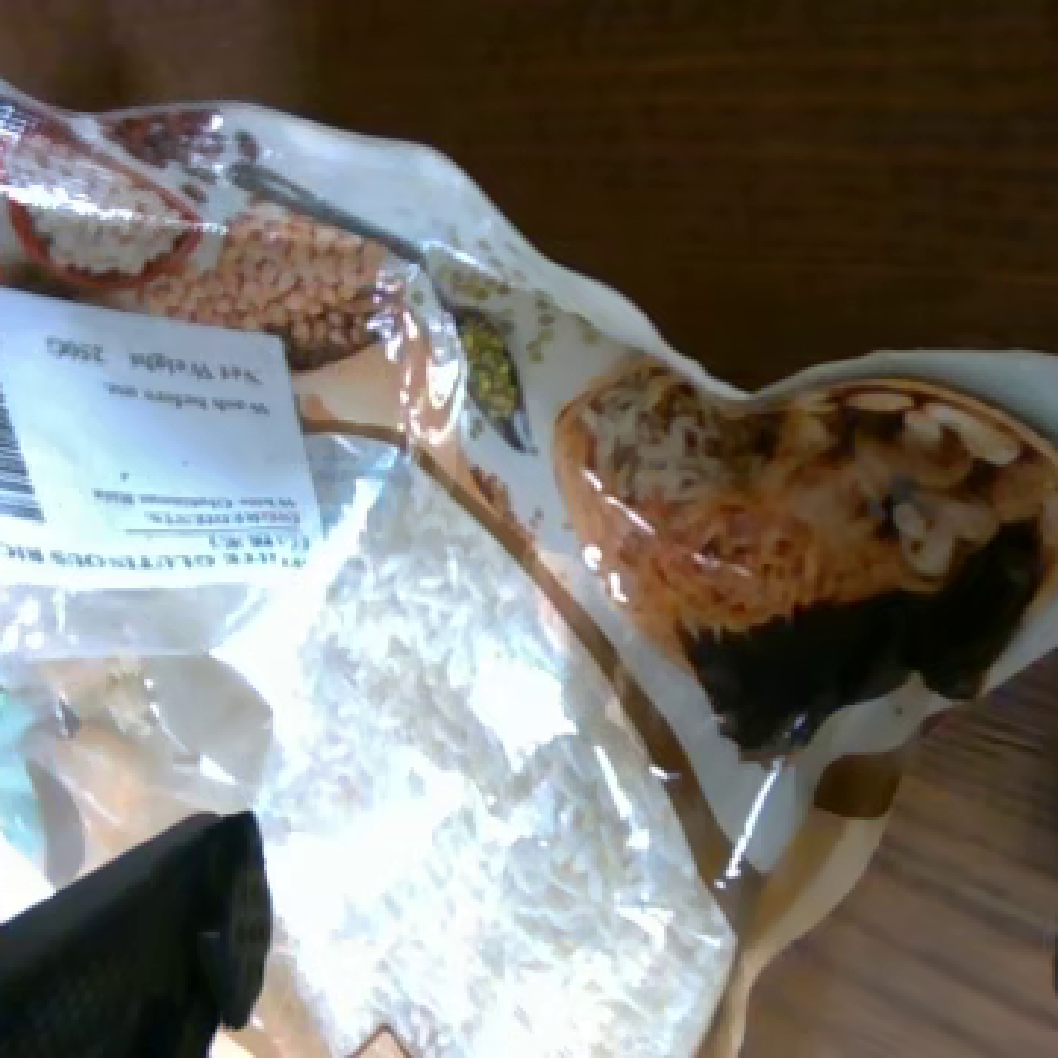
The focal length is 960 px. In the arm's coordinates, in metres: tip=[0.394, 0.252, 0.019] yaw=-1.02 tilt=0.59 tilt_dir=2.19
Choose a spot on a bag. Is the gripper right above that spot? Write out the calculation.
Bag: at (383, 568)
Where the gripper would land: (656, 876)
Offset right in the picture ≈ -0.042 m
Offset up in the picture ≈ 0.020 m
Picture right, in the arm's axes = (cos(yaw), sin(yaw)) = (cos(-1.02), sin(-1.02)) = (0.523, -0.852)
Picture up, in the arm's axes = (-sin(yaw), cos(yaw)) = (0.852, 0.523)
Move = offset right × picture right + offset up × picture up = -0.042 × (0.523, -0.852) + 0.020 × (0.852, 0.523) = (-0.005, 0.046) m
New position = tip + move = (0.394, 0.252) + (-0.005, 0.046) = (0.389, 0.298) m
Length of the move = √((-0.005)² + 0.046²) = 0.046 m
Lined up (within 0.02 m)? 0.046 ≥ 0.02, so no
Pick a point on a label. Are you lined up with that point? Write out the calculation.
Label: at (95, 427)
Where the gripper would land: (656, 876)
Offset right in the picture ≈ -0.065 m
Offset up in the picture ≈ 0.038 m
Picture right, in the arm's axes = (cos(yaw), sin(yaw)) = (cos(-1.02), sin(-1.02)) = (0.523, -0.852)
Picture up, in the arm's axes = (-sin(yaw), cos(yaw)) = (0.852, 0.523)
Move = offset right × picture right + offset up × picture up = -0.065 × (0.523, -0.852) + 0.038 × (0.852, 0.523) = (-0.002, 0.075) m
New position = tip + move = (0.394, 0.252) + (-0.002, 0.075) = (0.392, 0.327) m
Length of the move = √((-0.002)² + 0.075²) = 0.075 m
Lined up (within 0.02 m)? 0.075 ≥ 0.02, so no
